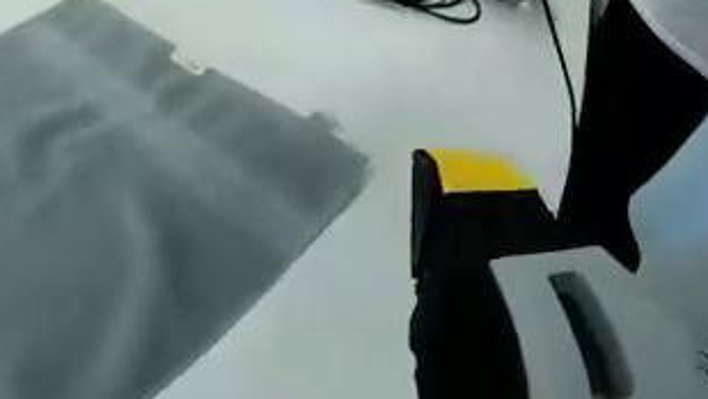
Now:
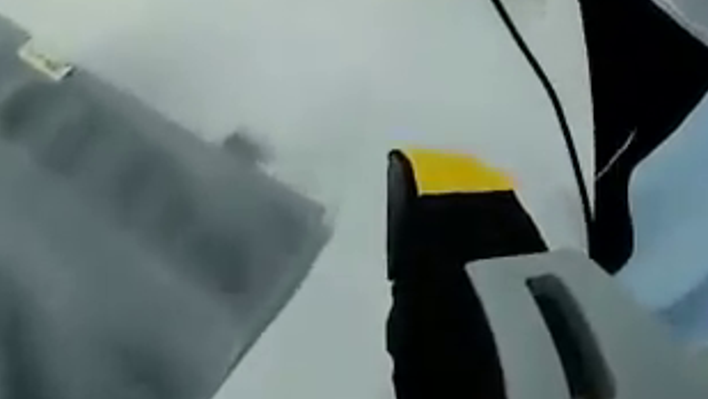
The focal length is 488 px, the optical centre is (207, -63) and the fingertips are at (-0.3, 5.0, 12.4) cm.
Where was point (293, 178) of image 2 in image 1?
[353, 139]
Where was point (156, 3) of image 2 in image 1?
[266, 27]
